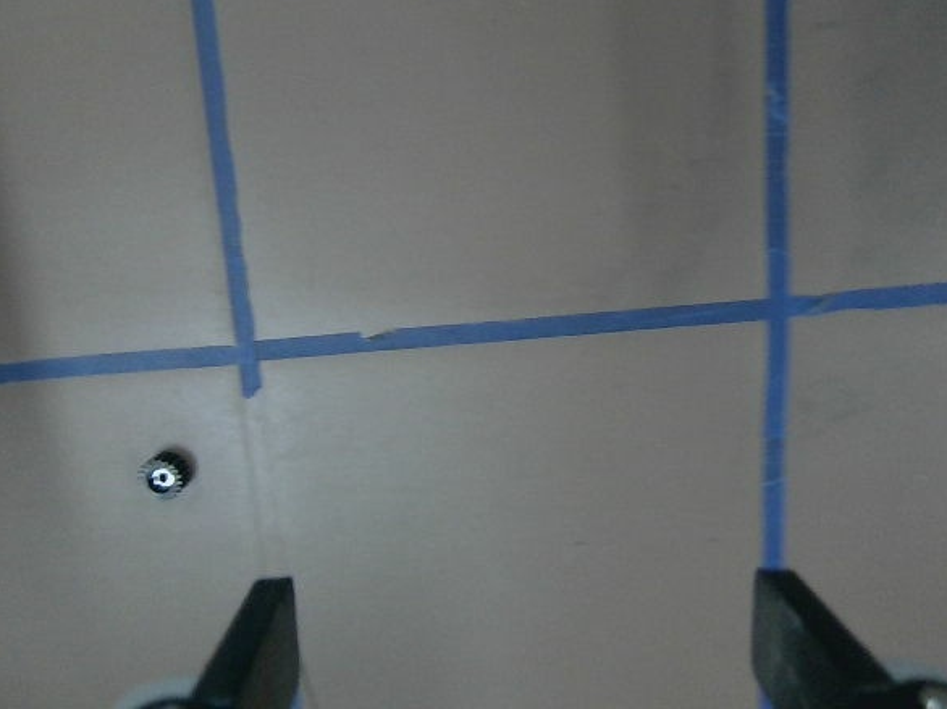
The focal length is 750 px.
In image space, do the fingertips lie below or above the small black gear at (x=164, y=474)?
Below
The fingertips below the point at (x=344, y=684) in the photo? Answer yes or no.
No
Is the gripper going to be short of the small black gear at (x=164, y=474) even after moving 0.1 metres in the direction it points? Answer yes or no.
Yes
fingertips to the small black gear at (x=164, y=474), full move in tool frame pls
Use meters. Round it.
0.16 metres left, 0.04 metres down and 0.20 metres forward
